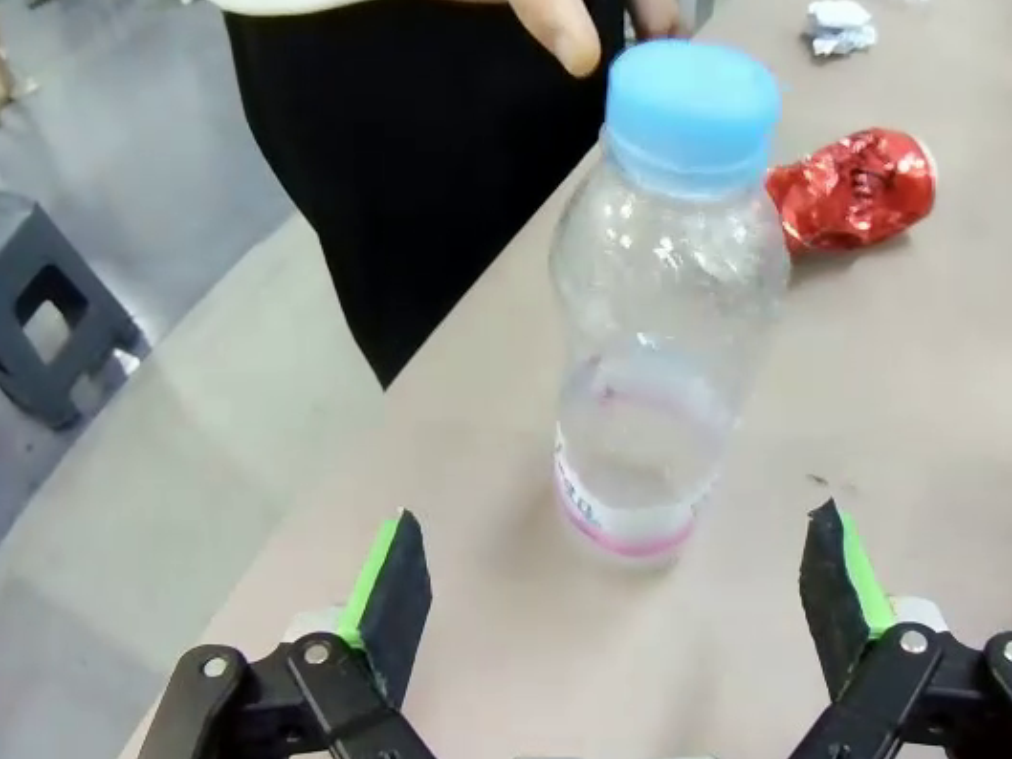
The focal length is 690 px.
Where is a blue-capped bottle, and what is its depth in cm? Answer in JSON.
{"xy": [668, 251], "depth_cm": 12.6}
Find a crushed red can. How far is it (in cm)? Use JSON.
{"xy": [863, 188], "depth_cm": 30.9}
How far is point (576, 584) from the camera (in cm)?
22.9
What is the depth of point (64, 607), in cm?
103.4
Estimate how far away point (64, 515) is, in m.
1.157
